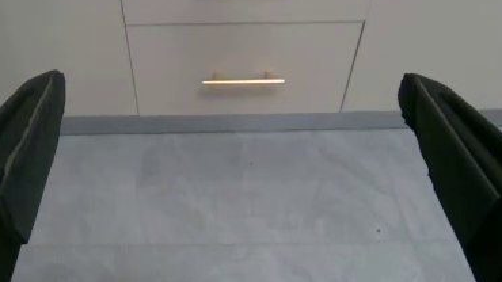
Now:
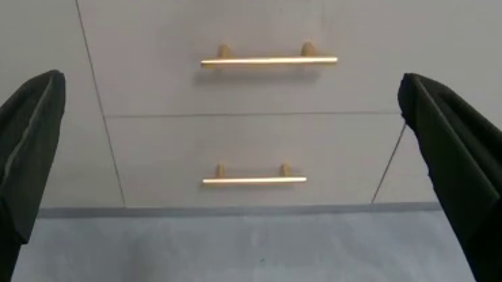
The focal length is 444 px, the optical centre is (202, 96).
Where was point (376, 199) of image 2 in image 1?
[344, 107]
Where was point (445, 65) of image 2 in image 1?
out of view
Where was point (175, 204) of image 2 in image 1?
[180, 111]
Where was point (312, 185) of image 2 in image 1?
[290, 88]
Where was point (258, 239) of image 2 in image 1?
[248, 148]
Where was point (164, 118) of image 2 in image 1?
[173, 27]
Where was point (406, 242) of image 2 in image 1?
[369, 149]
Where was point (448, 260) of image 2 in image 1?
[403, 162]
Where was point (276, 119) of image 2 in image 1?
[259, 29]
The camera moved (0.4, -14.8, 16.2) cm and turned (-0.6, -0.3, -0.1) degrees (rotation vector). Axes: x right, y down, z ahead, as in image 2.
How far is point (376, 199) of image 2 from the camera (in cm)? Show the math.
Match in image 1: (344, 107)
Lens distortion: small
Without the rotation = (344, 107) rotated by (0.6, 0.3, 0.1) degrees = (347, 103)
Disparity in y = 103 - 199 = -96 px
Pixels from centre = 103 - 96 = 7 px
Depth = (focal length * move down - pixels from centre * move ahead) / disparity = (444 * (-14.8) - 7 * 16.2) / (-96) = (-6571.2 - 113.4) / (-96) = -6684.6 / (-96) = 69.6 cm
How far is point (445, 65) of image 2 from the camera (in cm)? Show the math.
Match in image 1: out of view, so can't triangulate
Depth by eye: about 50.5 cm
